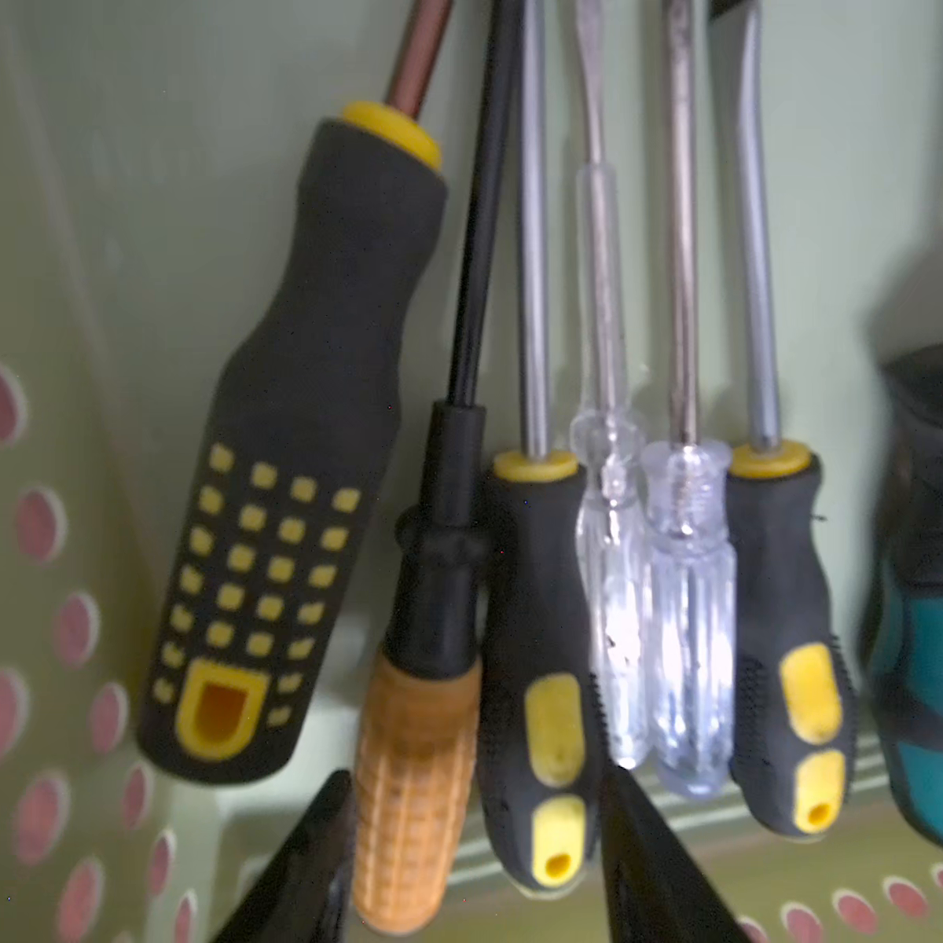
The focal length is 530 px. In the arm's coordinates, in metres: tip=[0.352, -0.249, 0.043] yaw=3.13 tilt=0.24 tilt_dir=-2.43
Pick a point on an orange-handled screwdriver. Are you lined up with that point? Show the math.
Orange-handled screwdriver: pixel (409, 783)
Where the gripper would land: (486, 773)
Error right in the picture ~ -0.013 m
Error up in the picture ~ 0.002 m
Picture right, in the arm's axes = (cos(yaw), sin(yaw)) = (cos(3.13), sin(3.13)) = (-1.000, 0.012)
Picture up, in the arm's axes = (-sin(yaw), cos(yaw)) = (-0.012, -1.000)
Move = error right * picture right + error up * picture up = -0.013 * (-1.000, 0.012) + 0.002 * (-0.012, -1.000) = (0.013, -0.002) m
Goal = tip + move = (0.352, -0.249) + (0.013, -0.002) = (0.365, -0.251) m
Length of the move = sqrt(0.013**2 + (-0.002)**2) = 0.013 m
Lined up (within 0.02 m)? 0.013 < 0.02, so yes
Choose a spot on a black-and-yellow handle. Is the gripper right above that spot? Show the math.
Black-and-yellow handle: pixel (544, 735)
Where the gripper would land: (486, 773)
Error right in the picture ~ 0.011 m
Error up in the picture ~ 0.007 m
Picture right, in the arm's axes = (cos(yaw), sin(yaw)) = (cos(3.13), sin(3.13)) = (-1.000, 0.012)
Picture up, in the arm's axes = (-sin(yaw), cos(yaw)) = (-0.012, -1.000)
Move = error right * picture right + error up * picture up = 0.011 * (-1.000, 0.012) + 0.007 * (-0.012, -1.000) = (-0.011, -0.007) m
Goal = tip + move = (0.352, -0.249) + (-0.011, -0.007) = (0.341, -0.256) m
Length of the move = sqrt((-0.011)**2 + (-0.007)**2) = 0.013 m
Lined up (within 0.02 m)? 0.013 < 0.02, so yes
